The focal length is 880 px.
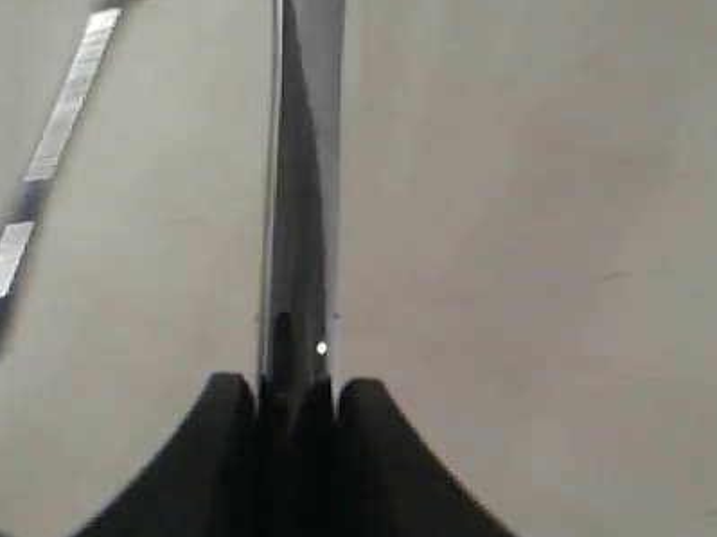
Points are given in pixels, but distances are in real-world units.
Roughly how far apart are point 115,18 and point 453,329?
0.137 m

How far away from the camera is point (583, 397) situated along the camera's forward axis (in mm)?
280

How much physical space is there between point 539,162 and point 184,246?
0.109 metres

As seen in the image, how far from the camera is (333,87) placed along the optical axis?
0.847ft

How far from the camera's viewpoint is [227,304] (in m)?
0.275

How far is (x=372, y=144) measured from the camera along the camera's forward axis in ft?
0.859

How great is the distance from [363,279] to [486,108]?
0.062 meters

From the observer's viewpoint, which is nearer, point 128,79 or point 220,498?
point 220,498

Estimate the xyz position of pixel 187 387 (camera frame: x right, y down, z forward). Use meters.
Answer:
(-0.055, 0.038, 0.283)

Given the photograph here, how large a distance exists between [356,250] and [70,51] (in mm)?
105

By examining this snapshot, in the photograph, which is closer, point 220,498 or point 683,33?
point 220,498

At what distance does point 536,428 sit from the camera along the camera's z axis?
28.2 centimetres

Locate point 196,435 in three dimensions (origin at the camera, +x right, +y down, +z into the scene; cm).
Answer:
(-1.8, 1.8, 9.7)

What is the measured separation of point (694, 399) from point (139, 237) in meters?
0.174

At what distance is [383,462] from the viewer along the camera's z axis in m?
0.094

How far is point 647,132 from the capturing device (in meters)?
0.262

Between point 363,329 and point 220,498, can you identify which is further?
point 363,329

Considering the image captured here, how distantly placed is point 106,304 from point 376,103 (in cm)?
10.6

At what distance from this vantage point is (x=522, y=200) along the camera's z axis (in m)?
0.264

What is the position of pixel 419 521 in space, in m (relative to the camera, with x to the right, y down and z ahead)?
(0.005, 0.023, 0.083)

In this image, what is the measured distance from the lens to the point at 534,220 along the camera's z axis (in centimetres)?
26.5
